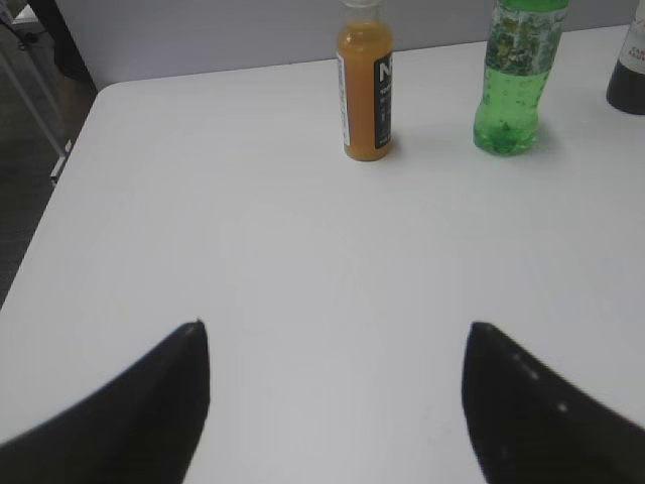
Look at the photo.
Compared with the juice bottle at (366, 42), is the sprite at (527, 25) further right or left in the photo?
right
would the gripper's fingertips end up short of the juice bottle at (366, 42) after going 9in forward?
Yes
